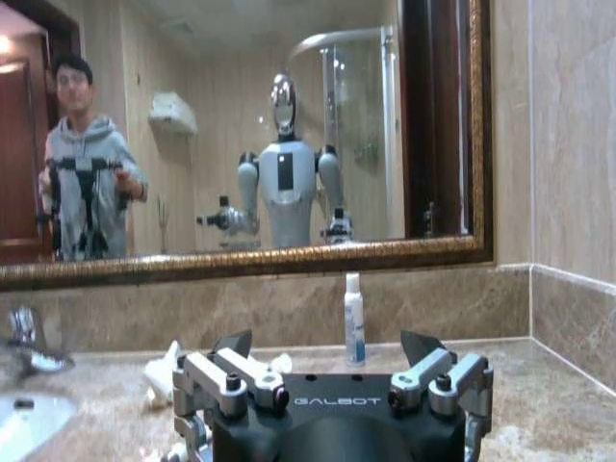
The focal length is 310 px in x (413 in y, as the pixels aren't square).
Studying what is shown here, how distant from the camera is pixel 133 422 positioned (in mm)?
526

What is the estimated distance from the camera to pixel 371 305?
70.8 centimetres

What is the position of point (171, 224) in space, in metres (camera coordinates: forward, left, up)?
(2.655, 1.158, 0.078)

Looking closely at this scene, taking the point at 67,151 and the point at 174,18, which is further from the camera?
the point at 174,18

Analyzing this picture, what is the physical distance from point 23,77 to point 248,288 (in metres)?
2.242

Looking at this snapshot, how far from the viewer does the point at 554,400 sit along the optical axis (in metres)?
0.478

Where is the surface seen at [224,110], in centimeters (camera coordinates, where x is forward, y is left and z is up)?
(291.6, 78.1, 88.2)

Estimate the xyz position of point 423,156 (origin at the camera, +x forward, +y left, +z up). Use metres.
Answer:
(1.673, -0.608, 0.323)

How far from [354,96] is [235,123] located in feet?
3.733

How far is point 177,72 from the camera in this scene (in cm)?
277.9

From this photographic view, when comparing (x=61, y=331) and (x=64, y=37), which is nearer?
(x=61, y=331)

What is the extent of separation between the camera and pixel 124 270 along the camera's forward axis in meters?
0.747

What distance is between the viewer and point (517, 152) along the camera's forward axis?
67.7 cm

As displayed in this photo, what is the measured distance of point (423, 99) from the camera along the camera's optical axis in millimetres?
1662

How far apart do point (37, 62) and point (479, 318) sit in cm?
263.2

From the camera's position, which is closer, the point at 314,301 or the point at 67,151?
the point at 314,301

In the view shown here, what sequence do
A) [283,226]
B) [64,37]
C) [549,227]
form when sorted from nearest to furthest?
[549,227], [283,226], [64,37]

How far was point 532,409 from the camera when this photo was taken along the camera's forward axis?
46.4 cm

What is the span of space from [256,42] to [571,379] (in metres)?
2.906

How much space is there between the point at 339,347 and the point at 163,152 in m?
2.336

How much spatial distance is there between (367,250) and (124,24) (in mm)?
2303

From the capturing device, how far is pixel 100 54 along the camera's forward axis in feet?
6.941

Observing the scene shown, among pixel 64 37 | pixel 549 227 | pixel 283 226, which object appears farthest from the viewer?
pixel 64 37
